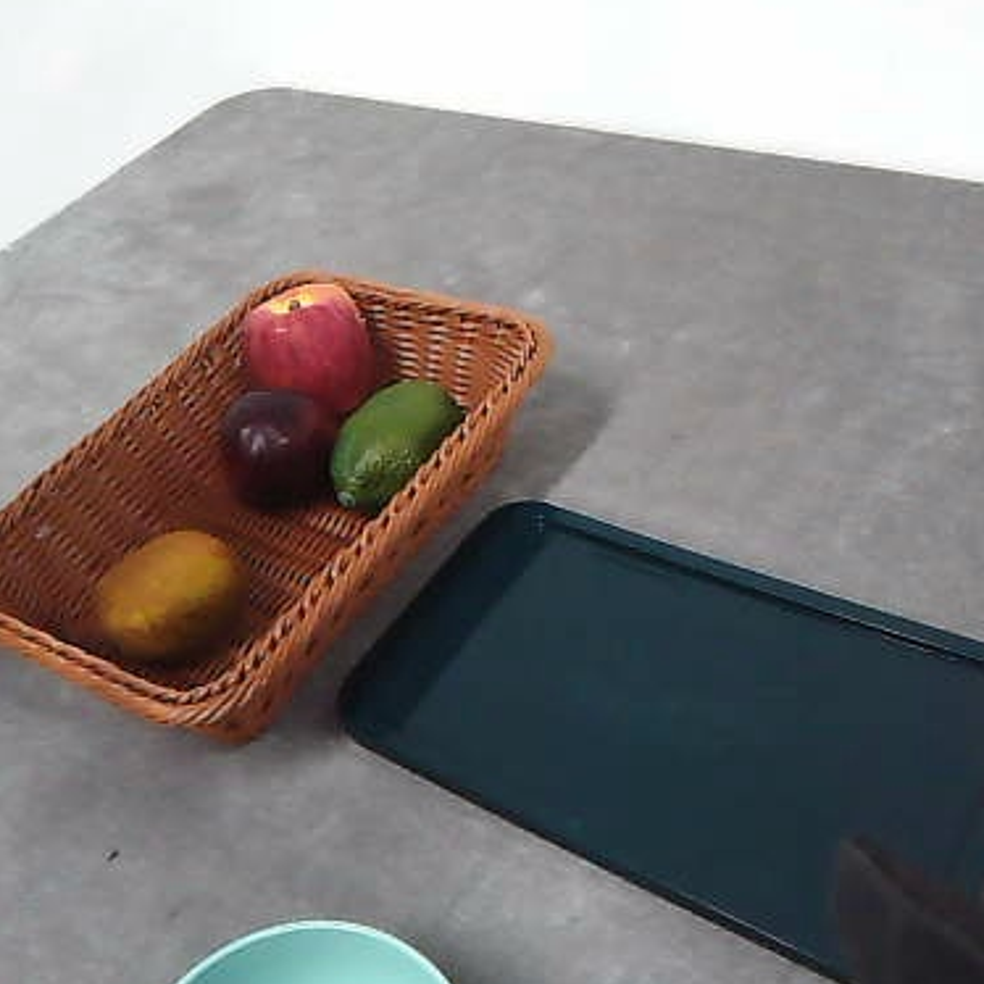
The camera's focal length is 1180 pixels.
**Question:** If you need the shorter item, which of the dark teal plate near (688,716) or the red apple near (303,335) should you not choose?
**Answer:** The dark teal plate.

**Question:** Should a claim that the dark teal plate near (688,716) takes up more space than the red apple be corrected?
**Answer:** No.

